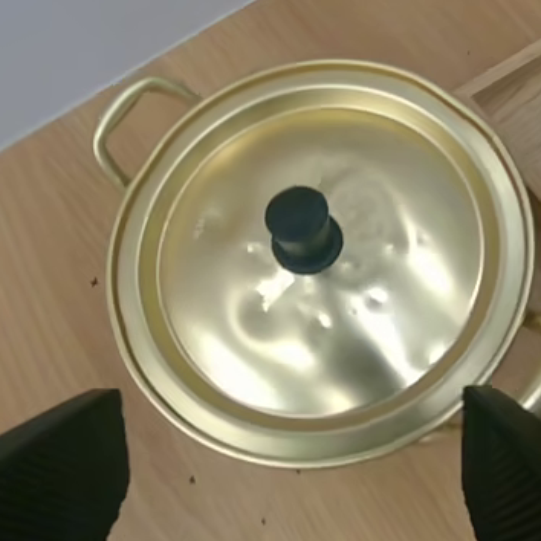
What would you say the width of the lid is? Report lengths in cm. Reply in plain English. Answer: The real-world width of the lid is close to 16.8 cm.
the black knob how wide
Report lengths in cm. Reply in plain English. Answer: The black knob is approximately 2.3 cm in width.
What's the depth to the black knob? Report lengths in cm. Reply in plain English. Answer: The black knob is at a depth of 20.8 cm.
